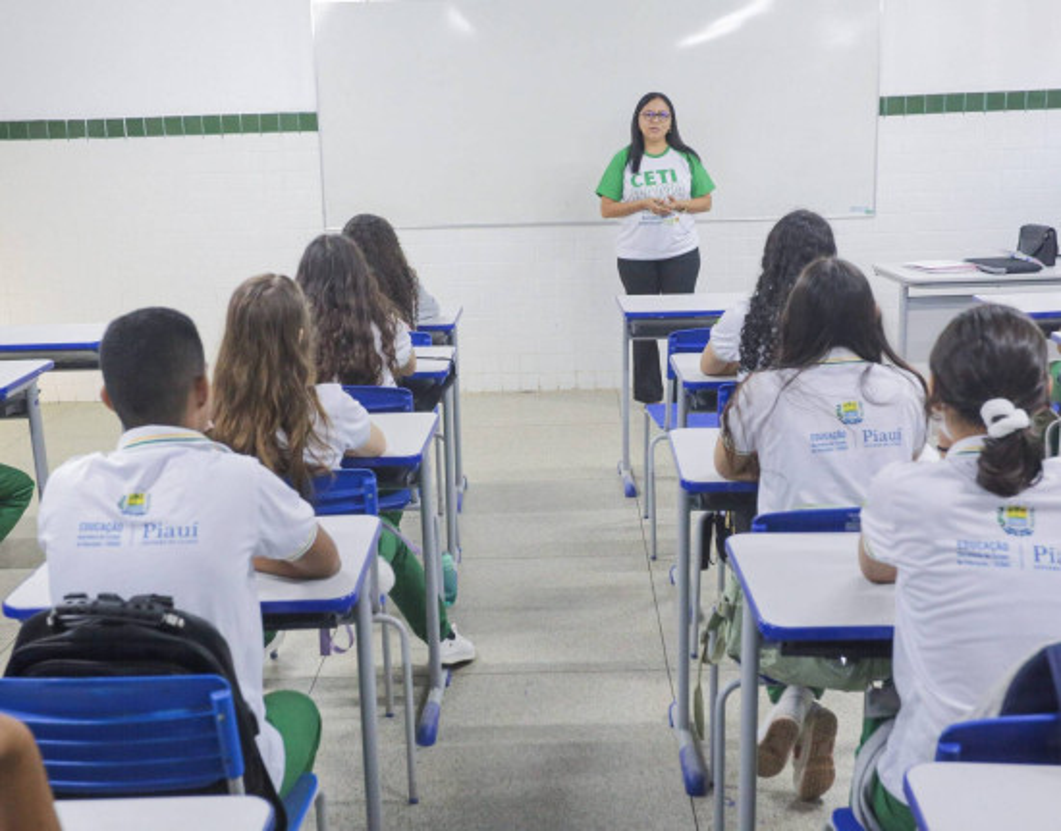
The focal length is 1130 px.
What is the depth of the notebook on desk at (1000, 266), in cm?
529.3
